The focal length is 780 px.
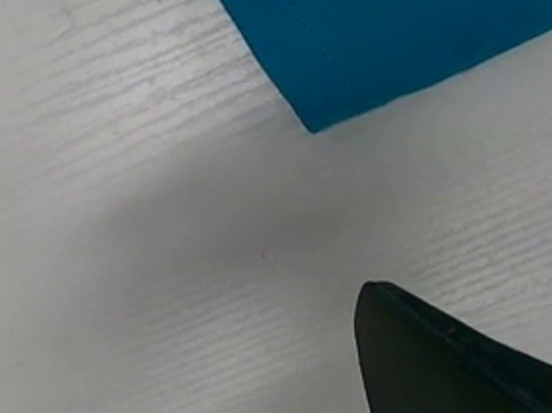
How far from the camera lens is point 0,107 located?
0.22 metres

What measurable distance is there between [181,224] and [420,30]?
8.3cm

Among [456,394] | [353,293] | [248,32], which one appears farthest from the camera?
[353,293]

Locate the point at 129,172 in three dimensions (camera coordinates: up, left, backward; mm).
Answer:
(10, 43, -222)

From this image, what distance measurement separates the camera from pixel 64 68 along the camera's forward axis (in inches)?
8.60

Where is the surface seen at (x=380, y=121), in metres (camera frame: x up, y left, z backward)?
(0.023, -0.028, -0.216)

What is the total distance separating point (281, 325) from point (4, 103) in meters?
0.10

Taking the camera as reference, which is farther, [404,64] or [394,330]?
[404,64]

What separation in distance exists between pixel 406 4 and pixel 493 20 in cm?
2.2

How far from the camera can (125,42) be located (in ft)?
0.71

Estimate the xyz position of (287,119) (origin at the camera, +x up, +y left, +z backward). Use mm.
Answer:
(24, -3, -217)

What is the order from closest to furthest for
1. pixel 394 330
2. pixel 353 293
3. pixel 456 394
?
pixel 456 394 < pixel 394 330 < pixel 353 293

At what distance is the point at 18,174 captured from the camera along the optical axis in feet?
0.73

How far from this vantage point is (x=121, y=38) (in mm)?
216

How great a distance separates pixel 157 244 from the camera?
225 millimetres

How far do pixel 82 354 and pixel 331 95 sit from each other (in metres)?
0.11

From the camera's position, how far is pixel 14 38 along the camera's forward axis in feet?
0.71

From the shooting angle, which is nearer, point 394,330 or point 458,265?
point 394,330

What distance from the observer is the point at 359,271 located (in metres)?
0.22

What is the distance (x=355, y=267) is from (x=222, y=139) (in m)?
0.05

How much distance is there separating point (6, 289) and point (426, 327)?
0.15 meters

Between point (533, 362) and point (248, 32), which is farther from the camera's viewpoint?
point (248, 32)

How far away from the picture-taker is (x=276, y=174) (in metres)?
0.22
